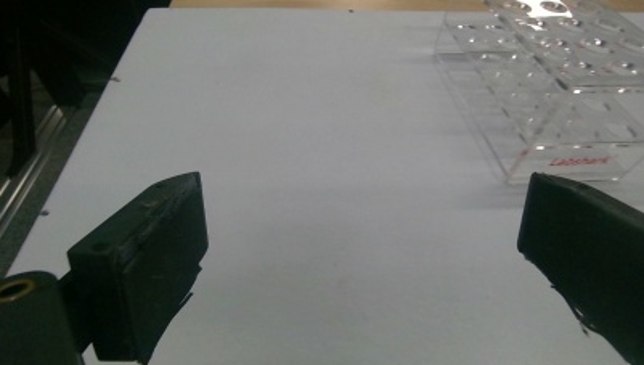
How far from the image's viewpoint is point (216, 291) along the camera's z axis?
160 millimetres

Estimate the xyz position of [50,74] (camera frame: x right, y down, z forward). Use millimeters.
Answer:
(-846, -336, 1086)

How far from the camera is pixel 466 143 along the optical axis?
0.237 metres

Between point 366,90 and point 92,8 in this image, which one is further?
point 92,8

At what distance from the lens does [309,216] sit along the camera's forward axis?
190 mm

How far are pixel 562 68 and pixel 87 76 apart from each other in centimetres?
139.0

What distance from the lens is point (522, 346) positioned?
15.1 centimetres

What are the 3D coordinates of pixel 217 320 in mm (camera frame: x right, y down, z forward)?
(-45, 60, 151)

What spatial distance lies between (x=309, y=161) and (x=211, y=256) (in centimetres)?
8.2

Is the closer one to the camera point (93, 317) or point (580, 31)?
point (93, 317)

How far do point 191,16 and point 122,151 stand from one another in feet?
0.609

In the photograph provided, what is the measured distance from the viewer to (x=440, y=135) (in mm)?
241

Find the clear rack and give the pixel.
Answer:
(564, 92)

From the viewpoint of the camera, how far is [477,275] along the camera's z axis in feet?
0.565

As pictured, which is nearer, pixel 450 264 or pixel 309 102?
pixel 450 264

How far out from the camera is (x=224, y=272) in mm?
166

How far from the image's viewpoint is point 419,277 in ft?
0.558

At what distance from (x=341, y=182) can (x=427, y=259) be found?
0.066 meters
